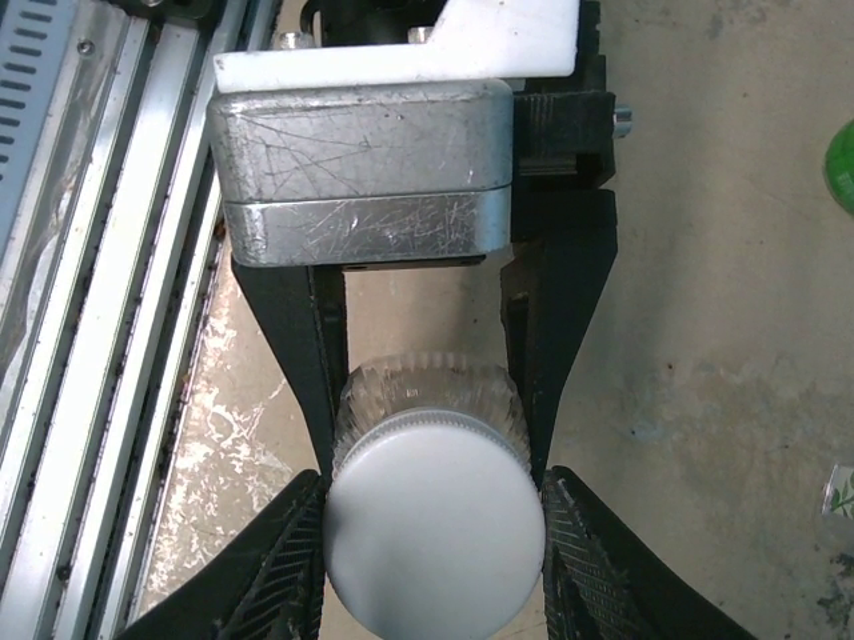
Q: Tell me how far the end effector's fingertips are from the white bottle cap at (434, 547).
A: 1.1 centimetres
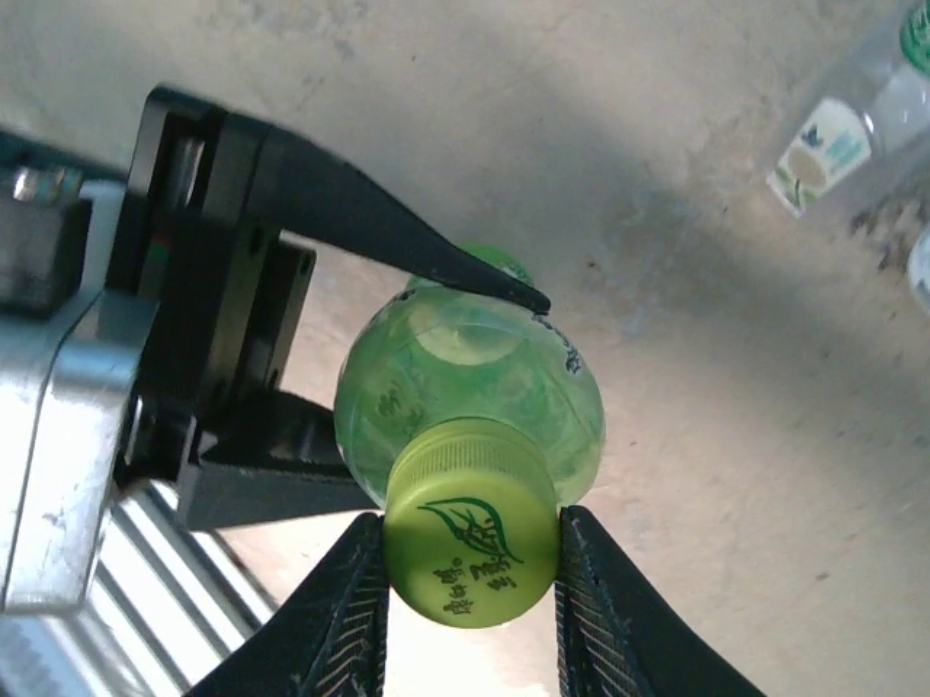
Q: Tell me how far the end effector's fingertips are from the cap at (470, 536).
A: 0.9 centimetres
